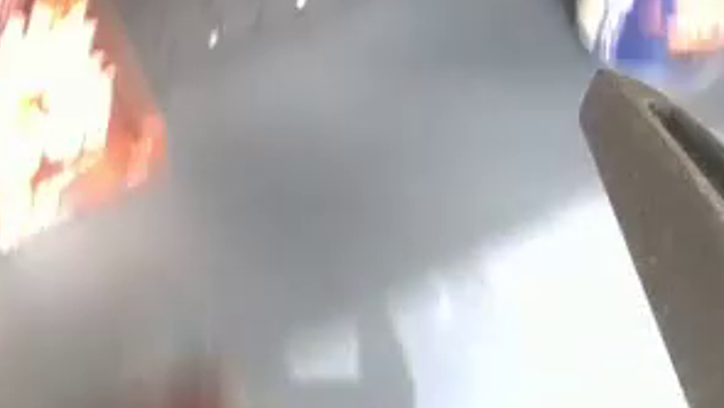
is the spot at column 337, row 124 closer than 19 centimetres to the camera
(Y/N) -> N
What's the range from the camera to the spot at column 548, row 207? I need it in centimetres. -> 38.0
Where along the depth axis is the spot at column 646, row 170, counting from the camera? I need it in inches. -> 4.6
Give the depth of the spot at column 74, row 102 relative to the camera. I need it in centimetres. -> 33.6
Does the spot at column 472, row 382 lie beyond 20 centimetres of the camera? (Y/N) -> Y
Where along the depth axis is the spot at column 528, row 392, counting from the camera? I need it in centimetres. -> 34.0
